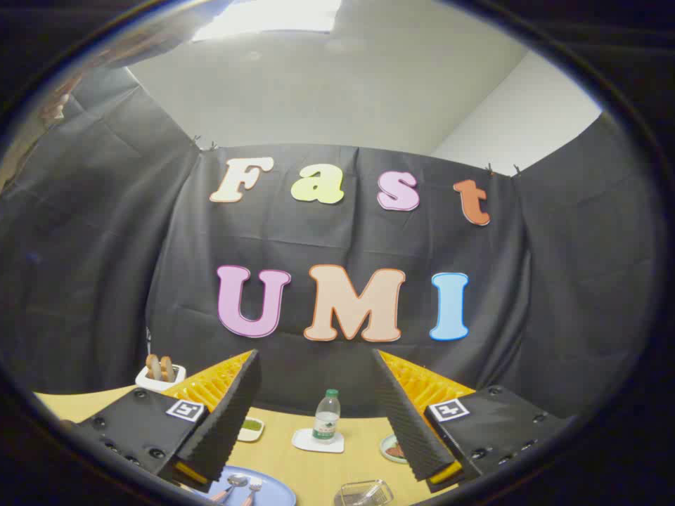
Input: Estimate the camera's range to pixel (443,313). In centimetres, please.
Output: 78.5 cm
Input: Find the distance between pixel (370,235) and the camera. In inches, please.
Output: 37.1 in
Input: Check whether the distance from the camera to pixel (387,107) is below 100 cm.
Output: nope
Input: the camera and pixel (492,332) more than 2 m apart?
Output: nope
